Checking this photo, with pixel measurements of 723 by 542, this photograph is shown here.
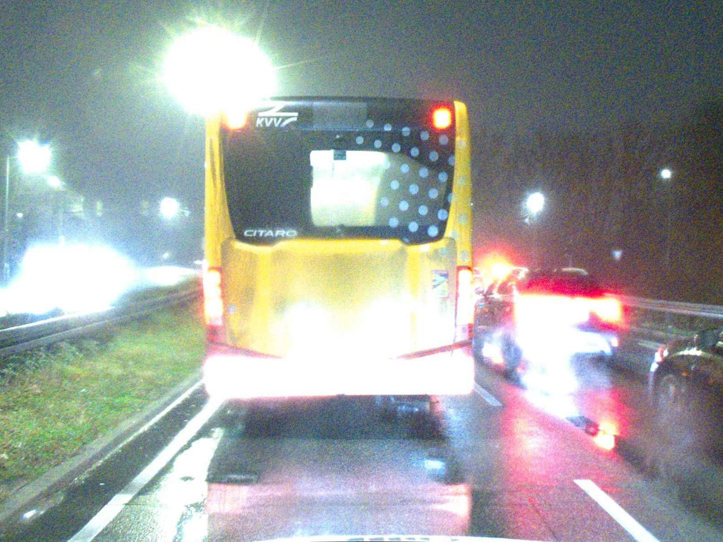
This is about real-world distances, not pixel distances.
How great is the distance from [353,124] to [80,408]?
380cm

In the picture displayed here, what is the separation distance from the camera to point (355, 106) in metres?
6.59

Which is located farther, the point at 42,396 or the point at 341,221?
the point at 42,396

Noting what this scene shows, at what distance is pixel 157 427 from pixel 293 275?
84.3 inches

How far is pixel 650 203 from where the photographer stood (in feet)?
124

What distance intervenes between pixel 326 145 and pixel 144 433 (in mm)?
3052

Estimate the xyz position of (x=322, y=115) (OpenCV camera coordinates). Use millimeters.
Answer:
(-349, -1321, 6514)

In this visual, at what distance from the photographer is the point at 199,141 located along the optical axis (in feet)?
21.0

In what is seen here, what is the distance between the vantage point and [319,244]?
21.4 ft

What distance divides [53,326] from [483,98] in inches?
239

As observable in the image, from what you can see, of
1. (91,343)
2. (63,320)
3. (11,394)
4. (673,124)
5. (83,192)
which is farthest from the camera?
(83,192)

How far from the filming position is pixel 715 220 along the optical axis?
36.7 m

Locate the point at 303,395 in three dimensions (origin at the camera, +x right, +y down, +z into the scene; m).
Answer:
(-0.52, 1.05, 6.49)

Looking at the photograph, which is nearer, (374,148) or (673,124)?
(374,148)

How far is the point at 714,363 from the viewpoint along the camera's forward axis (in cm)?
592

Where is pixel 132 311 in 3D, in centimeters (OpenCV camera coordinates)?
(-425, 71, 1358)

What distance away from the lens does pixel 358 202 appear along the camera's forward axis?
21.3 ft

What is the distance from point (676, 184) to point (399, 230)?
34.7 meters

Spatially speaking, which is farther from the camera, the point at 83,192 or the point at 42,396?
the point at 83,192

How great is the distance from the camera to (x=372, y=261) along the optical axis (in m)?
6.53

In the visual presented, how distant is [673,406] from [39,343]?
710 cm

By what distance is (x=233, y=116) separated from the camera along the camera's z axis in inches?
256

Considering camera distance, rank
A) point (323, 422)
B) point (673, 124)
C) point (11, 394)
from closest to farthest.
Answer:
point (323, 422) < point (11, 394) < point (673, 124)
